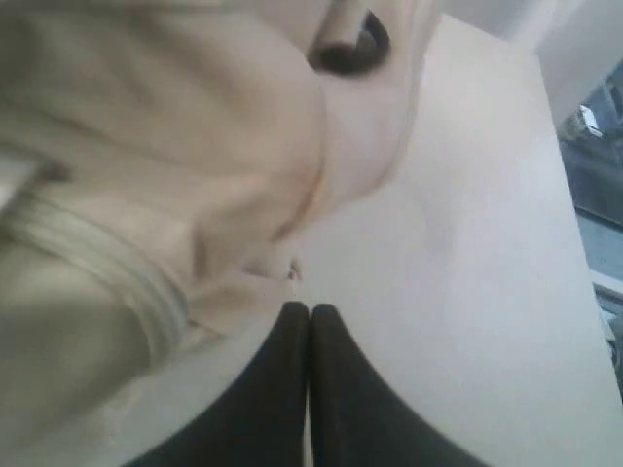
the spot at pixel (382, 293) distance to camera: 33.1 cm
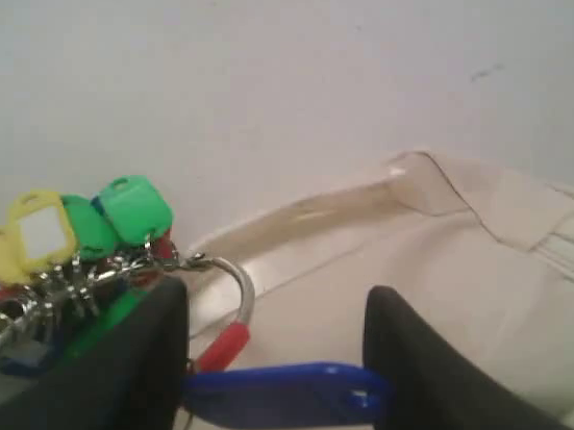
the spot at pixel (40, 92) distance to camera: 23.1 cm
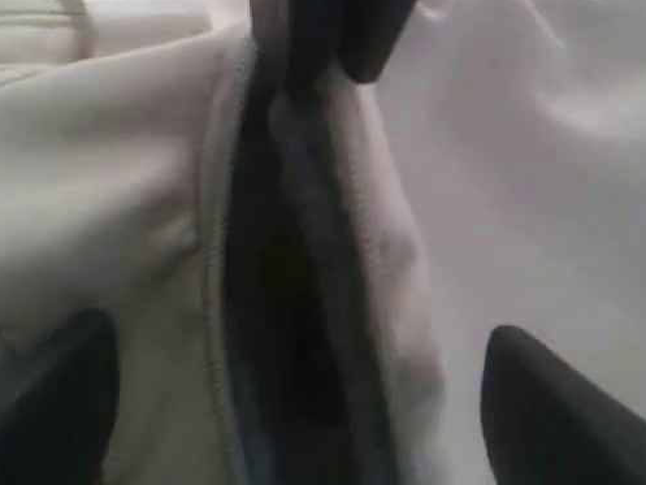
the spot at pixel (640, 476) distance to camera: 7.6 cm
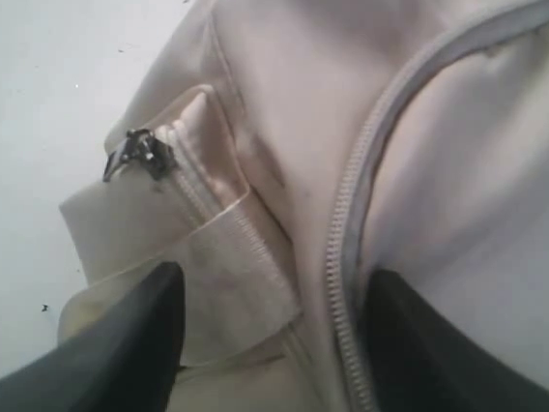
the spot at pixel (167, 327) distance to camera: 10.3 cm
